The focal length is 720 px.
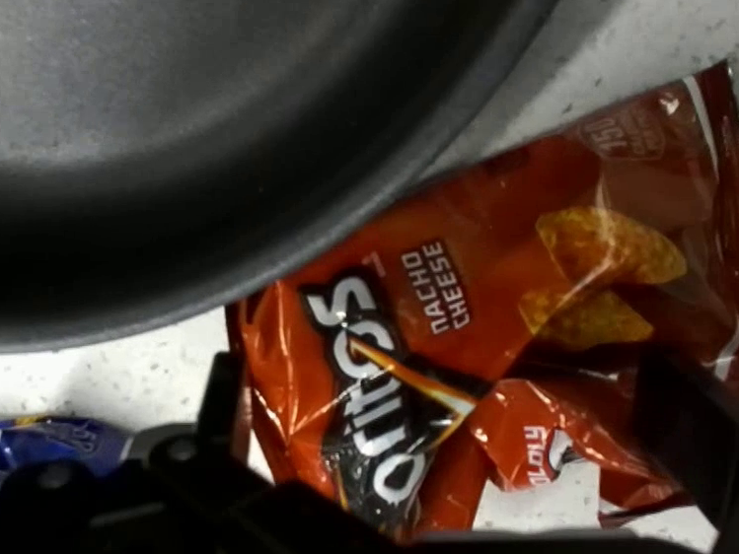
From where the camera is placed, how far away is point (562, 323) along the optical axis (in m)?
0.173

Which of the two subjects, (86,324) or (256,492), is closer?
(256,492)

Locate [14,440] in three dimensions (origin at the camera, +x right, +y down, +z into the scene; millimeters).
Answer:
(-106, 49, 205)

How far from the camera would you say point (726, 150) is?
0.189 meters

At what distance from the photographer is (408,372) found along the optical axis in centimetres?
18.1

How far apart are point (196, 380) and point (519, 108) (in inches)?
5.06

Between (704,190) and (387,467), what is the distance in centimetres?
10.2

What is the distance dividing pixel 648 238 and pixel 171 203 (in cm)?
11.9

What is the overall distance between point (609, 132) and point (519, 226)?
3.3 centimetres

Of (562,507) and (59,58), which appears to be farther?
(562,507)

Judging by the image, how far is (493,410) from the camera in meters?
0.183

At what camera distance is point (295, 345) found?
7.51 inches

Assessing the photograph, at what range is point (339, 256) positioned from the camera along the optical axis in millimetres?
191

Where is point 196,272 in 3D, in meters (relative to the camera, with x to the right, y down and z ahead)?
(-0.039, -0.001, 0.158)

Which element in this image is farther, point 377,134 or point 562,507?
point 562,507

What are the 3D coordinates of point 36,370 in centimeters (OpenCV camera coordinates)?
(-11.0, 3.1, 22.8)

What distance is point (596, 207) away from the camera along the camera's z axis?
0.572 ft

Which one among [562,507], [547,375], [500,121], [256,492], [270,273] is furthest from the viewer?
[562,507]

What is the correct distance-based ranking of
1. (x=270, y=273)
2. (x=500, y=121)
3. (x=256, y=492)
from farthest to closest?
(x=500, y=121)
(x=270, y=273)
(x=256, y=492)

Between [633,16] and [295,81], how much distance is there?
0.088 m

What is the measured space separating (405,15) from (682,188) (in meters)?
0.079

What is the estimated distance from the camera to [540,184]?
0.185 meters

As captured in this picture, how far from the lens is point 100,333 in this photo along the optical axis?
15.7 cm
